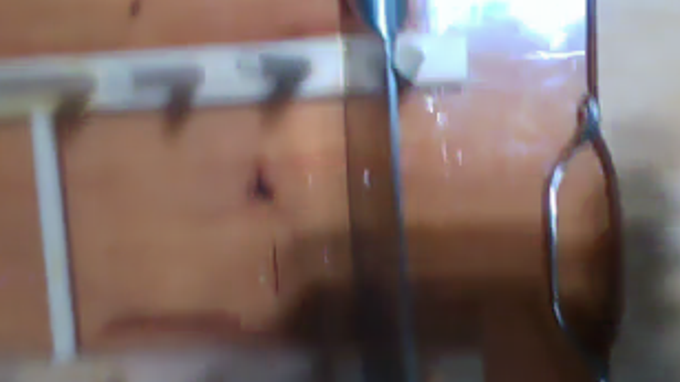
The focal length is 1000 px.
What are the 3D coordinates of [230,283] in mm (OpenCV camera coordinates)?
(-45, 39, 414)

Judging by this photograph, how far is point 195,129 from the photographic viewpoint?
0.412m

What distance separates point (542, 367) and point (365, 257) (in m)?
0.085

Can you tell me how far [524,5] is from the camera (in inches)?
15.50

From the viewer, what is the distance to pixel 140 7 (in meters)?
0.410

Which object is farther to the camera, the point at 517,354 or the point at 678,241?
the point at 517,354

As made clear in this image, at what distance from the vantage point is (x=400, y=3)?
0.997 ft

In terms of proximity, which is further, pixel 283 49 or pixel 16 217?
pixel 16 217

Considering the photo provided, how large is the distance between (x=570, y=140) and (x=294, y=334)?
0.451 ft

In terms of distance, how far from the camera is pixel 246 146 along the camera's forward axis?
41.0cm

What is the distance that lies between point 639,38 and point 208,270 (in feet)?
0.635

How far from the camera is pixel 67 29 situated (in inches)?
16.28

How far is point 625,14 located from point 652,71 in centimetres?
2.4

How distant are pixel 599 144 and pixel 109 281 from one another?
208 millimetres

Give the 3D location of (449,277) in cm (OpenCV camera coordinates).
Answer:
(4.5, 3.5, 40.5)

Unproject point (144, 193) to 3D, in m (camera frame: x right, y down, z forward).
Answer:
(-0.081, 0.001, 0.416)

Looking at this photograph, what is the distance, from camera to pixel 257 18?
1.330ft

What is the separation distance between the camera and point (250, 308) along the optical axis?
414 millimetres

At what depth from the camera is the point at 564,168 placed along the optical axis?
0.397m

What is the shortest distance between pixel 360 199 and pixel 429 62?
61 mm

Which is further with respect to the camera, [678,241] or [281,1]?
[281,1]
